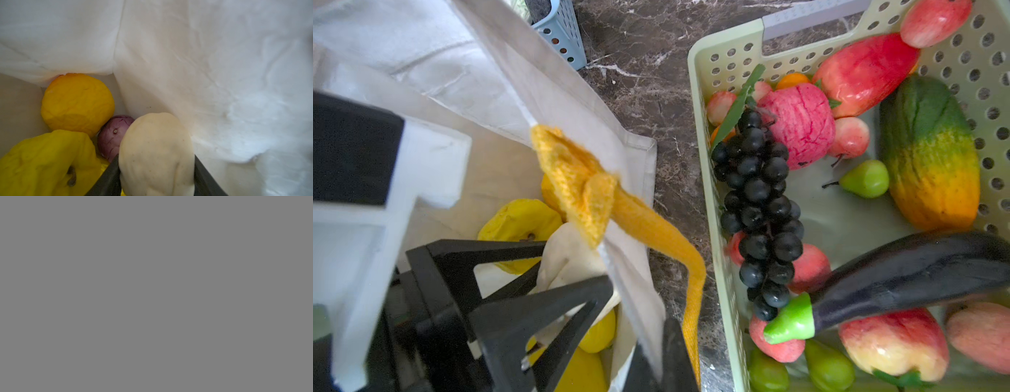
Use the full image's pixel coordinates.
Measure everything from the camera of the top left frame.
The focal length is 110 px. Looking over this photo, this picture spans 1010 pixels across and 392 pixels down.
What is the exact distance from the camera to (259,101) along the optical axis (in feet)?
0.20

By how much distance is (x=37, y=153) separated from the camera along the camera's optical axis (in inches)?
2.92

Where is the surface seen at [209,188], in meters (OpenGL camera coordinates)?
(0.030, -0.046, -0.060)

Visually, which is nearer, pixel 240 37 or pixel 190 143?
pixel 240 37

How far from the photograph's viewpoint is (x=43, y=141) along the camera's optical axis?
0.08m

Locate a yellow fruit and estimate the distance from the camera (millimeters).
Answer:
(42, 163), 71 millimeters

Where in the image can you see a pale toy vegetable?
(156, 144)

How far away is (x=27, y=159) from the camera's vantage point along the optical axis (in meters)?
0.07

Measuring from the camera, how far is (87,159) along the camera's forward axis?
9.9 cm

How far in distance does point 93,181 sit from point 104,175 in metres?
0.05

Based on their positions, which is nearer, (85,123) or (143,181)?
(143,181)

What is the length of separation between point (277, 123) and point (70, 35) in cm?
13.4

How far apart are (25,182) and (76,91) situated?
0.07 meters

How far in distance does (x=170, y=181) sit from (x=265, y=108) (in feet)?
0.22

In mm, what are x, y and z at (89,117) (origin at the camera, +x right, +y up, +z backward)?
(-68, -18, -113)

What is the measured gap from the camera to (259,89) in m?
0.06

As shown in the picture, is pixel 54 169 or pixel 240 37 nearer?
pixel 240 37

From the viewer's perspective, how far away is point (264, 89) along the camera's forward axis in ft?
0.19

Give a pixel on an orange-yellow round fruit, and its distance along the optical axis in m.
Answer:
[77, 103], 0.107 m

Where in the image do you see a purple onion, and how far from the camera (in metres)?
[113, 134], 0.121 metres

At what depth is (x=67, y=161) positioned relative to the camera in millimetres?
84
